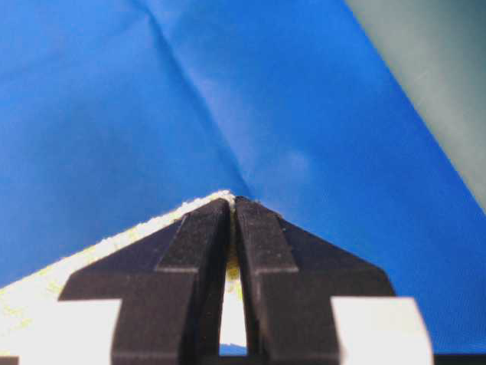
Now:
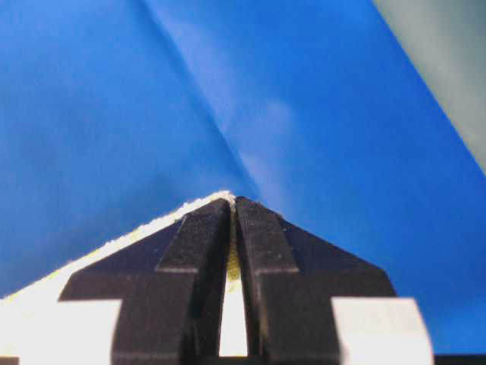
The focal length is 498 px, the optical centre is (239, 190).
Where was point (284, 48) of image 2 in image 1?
[304, 104]
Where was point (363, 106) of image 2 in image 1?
[377, 160]
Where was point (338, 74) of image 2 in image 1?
[354, 130]
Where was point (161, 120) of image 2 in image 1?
[189, 166]
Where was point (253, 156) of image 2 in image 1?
[274, 203]
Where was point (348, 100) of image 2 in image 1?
[363, 154]
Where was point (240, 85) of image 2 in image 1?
[263, 136]
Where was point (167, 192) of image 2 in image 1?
hidden
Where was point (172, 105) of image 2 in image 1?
[199, 153]
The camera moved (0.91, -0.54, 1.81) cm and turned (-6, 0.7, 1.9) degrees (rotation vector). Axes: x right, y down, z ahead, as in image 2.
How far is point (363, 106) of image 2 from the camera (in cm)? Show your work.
Match in image 1: (377, 160)
Lens distortion: small
With the camera's turn undone = (377, 160) rotated by (6, -0.7, -1.9) degrees = (370, 103)
Parallax in x = 370 - 363 = 7 px, too small to triangulate
Depth by eye ≈ 29.6 cm
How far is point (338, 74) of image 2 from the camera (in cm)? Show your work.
Match in image 1: (354, 130)
Lens distortion: small
With the camera's turn undone = (354, 130) rotated by (6, -0.7, -1.9) degrees = (347, 73)
Parallax in x = 347 - 338 = 9 px, too small to triangulate
Depth by eye ≈ 30.1 cm
